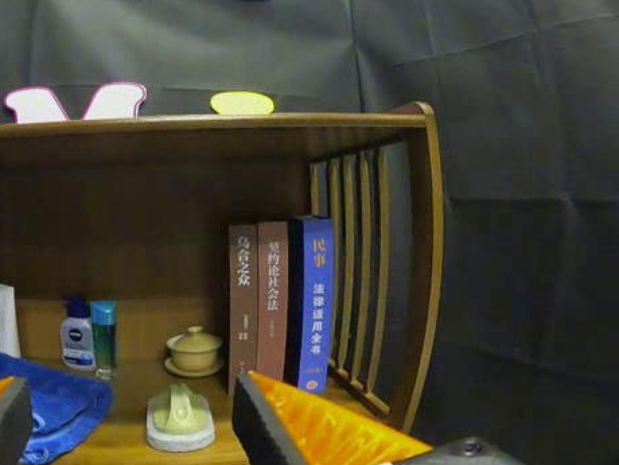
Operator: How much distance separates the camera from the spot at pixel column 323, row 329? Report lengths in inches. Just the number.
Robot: 22.1
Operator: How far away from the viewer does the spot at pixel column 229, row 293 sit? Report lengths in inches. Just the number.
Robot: 21.3
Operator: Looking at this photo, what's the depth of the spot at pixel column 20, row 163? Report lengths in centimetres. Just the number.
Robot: 46.4
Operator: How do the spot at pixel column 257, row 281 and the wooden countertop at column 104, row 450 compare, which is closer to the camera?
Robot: wooden countertop at column 104, row 450
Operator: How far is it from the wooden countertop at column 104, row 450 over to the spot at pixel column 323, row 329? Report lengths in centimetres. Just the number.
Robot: 31.0
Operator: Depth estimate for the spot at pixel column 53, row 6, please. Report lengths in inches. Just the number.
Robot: 31.5
